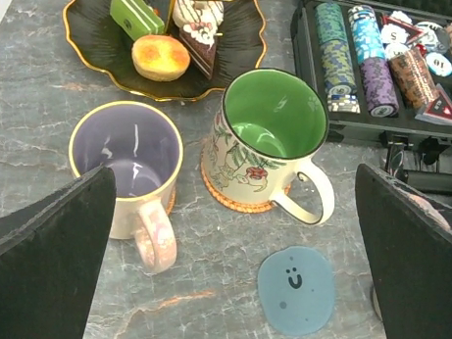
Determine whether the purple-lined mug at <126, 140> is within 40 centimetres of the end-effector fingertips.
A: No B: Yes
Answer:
B
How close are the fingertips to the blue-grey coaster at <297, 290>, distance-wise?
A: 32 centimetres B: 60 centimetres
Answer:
A
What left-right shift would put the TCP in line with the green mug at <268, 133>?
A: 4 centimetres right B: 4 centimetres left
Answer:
A
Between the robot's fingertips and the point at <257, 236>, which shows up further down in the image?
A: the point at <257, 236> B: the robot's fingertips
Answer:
A
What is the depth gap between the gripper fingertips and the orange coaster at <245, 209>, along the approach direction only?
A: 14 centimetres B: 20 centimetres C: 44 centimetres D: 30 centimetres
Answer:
A
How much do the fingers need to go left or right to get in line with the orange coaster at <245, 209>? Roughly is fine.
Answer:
1 centimetre right.
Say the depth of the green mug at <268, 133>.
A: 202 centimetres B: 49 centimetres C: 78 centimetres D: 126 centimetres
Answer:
B
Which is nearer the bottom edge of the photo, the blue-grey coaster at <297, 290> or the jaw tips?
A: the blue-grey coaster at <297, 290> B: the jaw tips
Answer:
A
